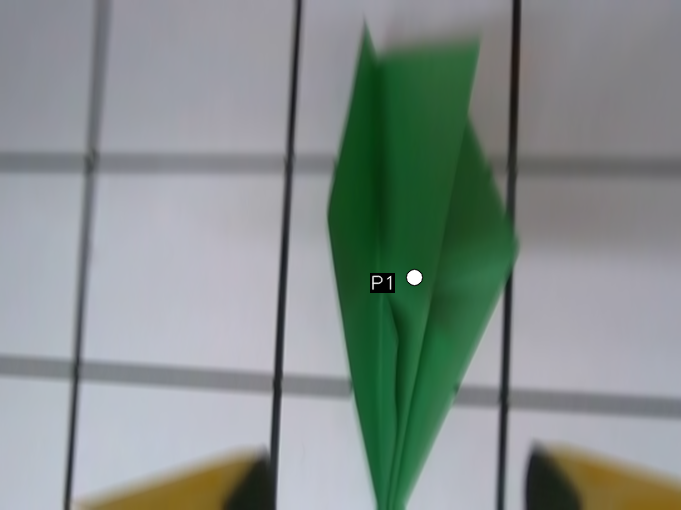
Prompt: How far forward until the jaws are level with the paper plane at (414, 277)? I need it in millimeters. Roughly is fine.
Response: approximately 115 millimetres

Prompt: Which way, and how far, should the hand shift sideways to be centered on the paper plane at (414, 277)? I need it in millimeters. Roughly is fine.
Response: 8 millimetres right

